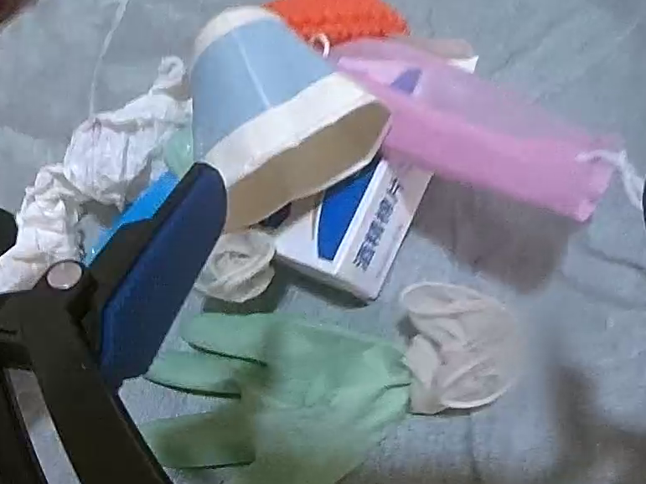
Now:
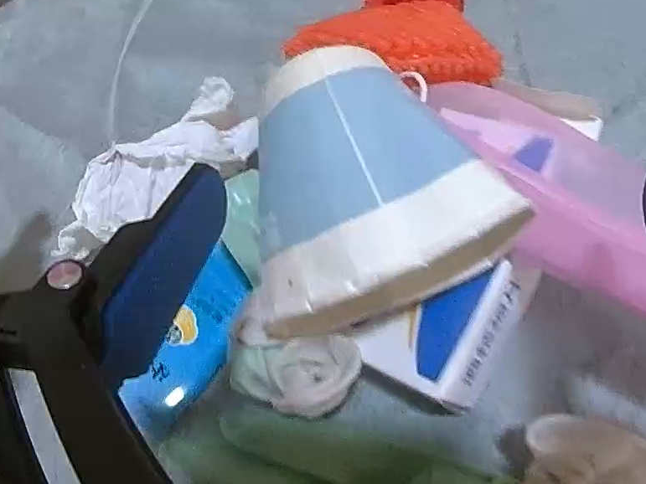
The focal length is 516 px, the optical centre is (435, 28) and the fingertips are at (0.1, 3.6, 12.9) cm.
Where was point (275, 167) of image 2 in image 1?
[199, 97]
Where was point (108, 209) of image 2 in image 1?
[91, 167]
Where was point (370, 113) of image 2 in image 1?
[264, 49]
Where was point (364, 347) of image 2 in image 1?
[279, 241]
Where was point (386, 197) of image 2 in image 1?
[273, 103]
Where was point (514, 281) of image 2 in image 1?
[395, 180]
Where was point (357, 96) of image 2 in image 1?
[255, 39]
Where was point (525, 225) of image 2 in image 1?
[388, 124]
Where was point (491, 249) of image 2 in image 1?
[361, 143]
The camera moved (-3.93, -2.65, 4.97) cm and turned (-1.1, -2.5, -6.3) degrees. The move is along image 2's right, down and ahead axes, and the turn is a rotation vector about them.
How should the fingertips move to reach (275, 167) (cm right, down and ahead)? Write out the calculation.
In image 1: (199, 97)
Lens distortion: noticeable, but triangulation still works here
With the camera's turn undone = (199, 97) rotated by (1.1, 2.5, 6.3) degrees = (221, 61)
Disparity in y = 61 − 167 = -106 px
Pixels from centre = 61 − 28 = 33 px
Depth = (focal length × move down − pixels from centre × move ahead) / disparity = (516 × (-2.65) − 33 × 4.97) / (-106) = (-1367.4 − 164.01) / (-106) = -1531.41 / (-106) = 14.4 cm
Right of the camera ≈ -4.8 cm
Down from the camera ≈ 4.2 cm
From the fingertips = (right, down, depth) − fingertips = (-4.8, 4.2, 14.4) − (0.1, 3.6, 12.9) = (-4.9, 0.6, 1.5) cm
Between the fingers? maybe
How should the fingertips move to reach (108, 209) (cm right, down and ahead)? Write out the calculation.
In image 1: (91, 167)
Lens distortion: too large to triangulate
Estimated depth ≈ 17.5 cm
Right of the camera ≈ -13.8 cm
Down from the camera ≈ 7.7 cm
From the fingertips = (right, down, depth) − fingertips = (-13.8, 7.7, 17.5) − (0.1, 3.6, 12.9) = (-13.9, 4.1, 4.6) cm
Between the fingers? no
